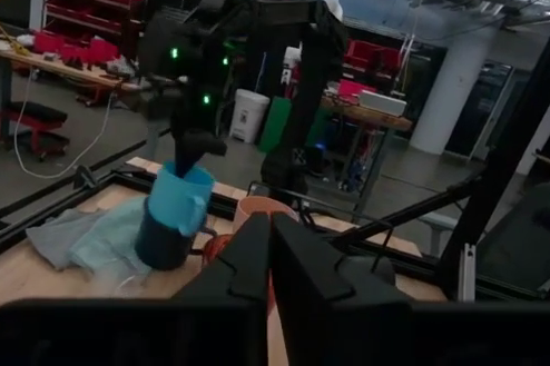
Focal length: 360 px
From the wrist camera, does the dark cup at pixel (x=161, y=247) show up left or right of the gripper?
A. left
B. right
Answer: A. left
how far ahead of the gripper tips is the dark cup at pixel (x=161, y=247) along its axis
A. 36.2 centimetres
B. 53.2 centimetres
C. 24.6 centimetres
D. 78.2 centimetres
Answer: A. 36.2 centimetres
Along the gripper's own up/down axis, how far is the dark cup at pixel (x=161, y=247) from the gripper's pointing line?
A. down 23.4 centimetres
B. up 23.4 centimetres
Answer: A. down 23.4 centimetres
